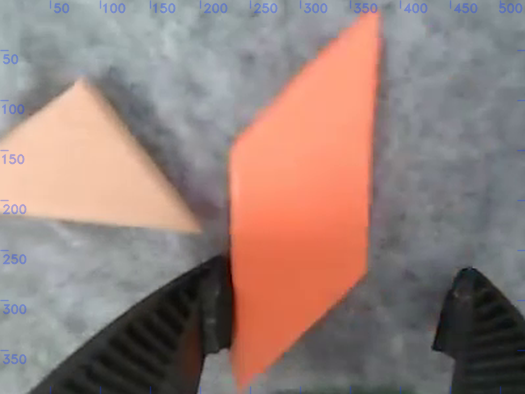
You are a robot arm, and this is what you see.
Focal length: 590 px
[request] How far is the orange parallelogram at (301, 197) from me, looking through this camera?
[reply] 10.9 cm
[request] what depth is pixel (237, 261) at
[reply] 11.3 cm
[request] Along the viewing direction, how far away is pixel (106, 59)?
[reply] 10.7 cm
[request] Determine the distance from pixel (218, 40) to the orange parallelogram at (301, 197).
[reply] 3.3 cm
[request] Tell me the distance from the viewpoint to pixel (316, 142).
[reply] 10.7 cm
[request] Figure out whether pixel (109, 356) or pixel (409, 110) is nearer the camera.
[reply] Pixel (109, 356)
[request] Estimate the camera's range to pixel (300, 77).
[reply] 10.6 cm
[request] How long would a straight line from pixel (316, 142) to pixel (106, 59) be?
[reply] 4.1 cm
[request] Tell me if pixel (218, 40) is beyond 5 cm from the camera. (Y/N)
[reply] Y
